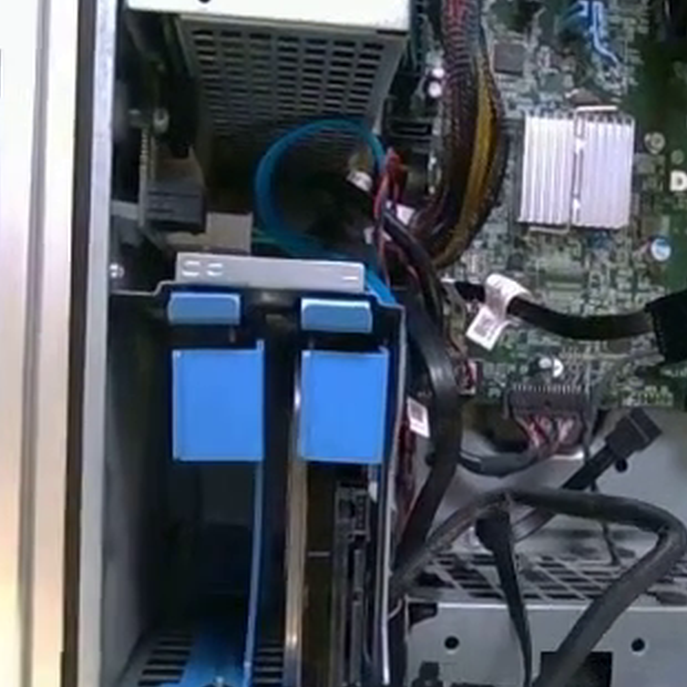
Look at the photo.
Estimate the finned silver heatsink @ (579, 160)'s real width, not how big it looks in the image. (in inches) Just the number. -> 1.7
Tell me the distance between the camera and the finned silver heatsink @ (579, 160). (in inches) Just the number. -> 13.3
